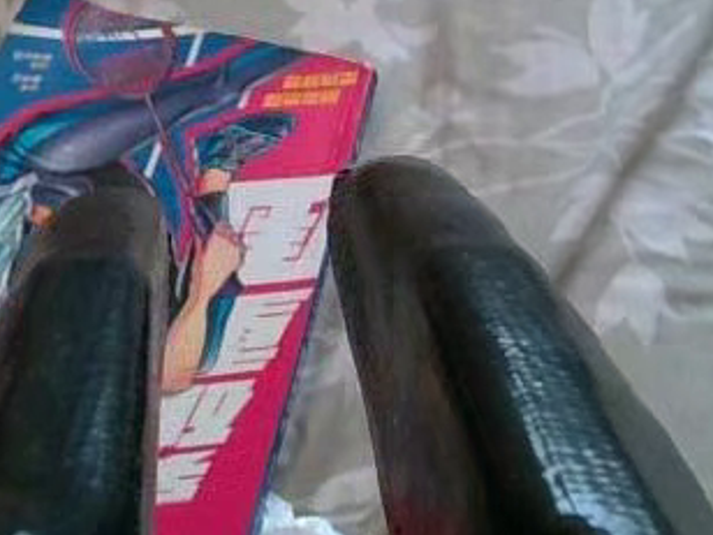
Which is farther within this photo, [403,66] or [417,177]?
[403,66]

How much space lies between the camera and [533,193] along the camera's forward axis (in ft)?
1.242

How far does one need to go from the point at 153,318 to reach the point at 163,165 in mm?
294

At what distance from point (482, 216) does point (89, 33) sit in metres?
0.338

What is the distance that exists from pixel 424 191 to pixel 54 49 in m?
0.327

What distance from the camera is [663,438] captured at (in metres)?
0.067

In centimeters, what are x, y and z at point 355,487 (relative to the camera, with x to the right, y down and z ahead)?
(-0.2, 7.2, 32.2)

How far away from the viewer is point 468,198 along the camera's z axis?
8.7cm

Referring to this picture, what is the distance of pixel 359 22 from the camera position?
41.0 cm

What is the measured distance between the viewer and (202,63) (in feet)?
1.252

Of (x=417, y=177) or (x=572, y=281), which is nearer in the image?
(x=417, y=177)

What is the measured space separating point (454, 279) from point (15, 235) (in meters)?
0.302

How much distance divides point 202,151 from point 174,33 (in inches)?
2.43

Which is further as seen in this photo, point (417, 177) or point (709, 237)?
point (709, 237)

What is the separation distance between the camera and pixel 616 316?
360 mm

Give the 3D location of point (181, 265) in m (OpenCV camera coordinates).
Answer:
(-0.065, -0.001, 0.341)

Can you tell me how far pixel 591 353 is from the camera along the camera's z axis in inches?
2.67

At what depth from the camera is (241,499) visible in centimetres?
30.8

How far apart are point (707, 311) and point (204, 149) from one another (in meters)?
0.197

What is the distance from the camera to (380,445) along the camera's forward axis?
9.3cm

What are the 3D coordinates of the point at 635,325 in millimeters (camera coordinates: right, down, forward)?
(100, 20, 359)
